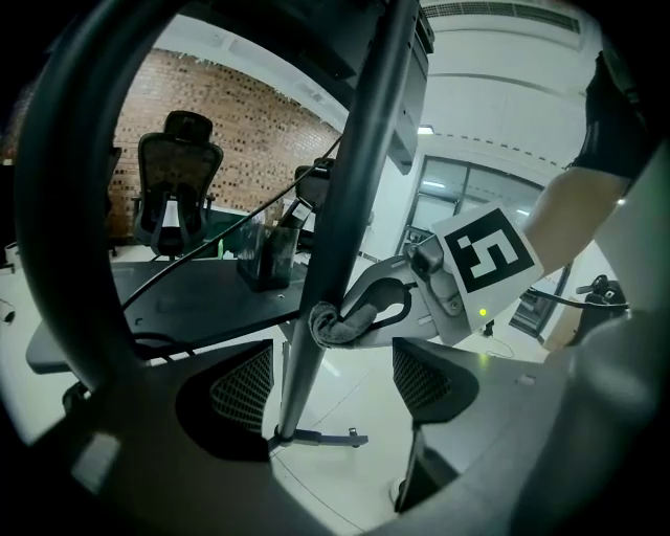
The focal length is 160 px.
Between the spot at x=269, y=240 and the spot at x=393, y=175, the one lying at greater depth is the spot at x=393, y=175.
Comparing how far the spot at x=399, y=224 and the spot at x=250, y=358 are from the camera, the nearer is the spot at x=250, y=358.
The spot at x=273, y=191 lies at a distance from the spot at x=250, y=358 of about 274 cm.
